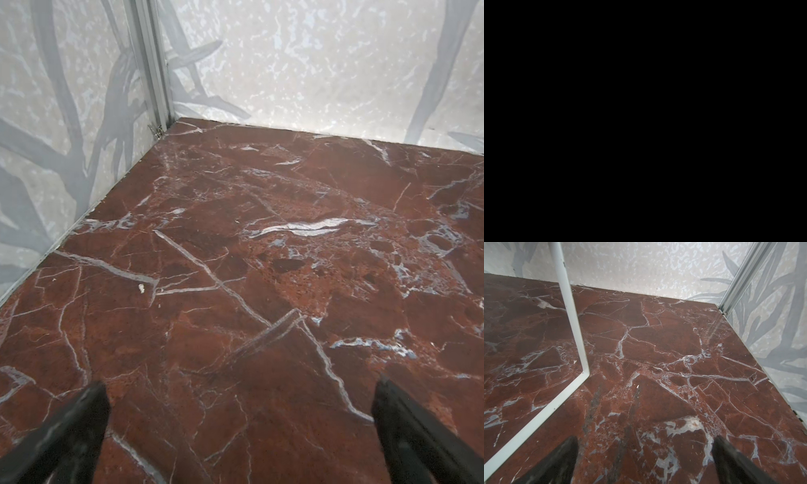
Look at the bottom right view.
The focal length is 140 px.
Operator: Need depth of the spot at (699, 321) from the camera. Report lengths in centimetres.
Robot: 34.0
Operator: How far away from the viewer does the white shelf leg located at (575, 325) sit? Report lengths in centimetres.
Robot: 13.6
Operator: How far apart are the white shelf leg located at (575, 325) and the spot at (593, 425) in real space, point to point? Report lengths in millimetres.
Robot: 106
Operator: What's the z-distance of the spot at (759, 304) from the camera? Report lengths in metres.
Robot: 0.364
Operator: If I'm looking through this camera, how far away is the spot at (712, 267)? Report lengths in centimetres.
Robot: 38.9
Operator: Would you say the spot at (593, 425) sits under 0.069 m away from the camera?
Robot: No
